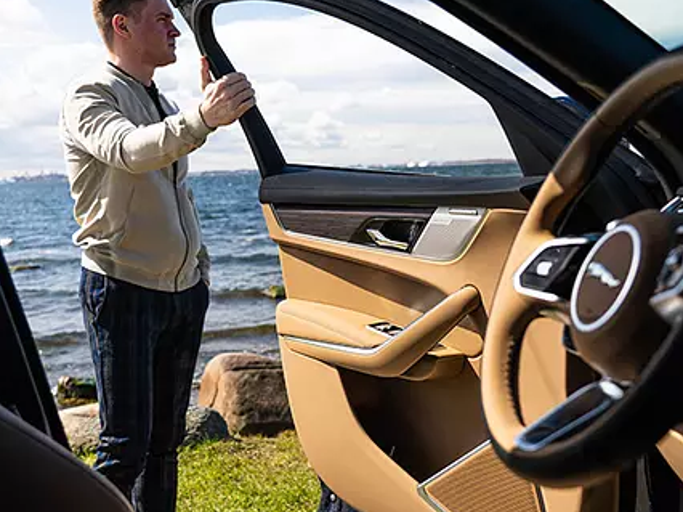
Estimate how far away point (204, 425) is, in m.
4.705
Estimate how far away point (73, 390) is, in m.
7.719
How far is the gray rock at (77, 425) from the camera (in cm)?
479.9
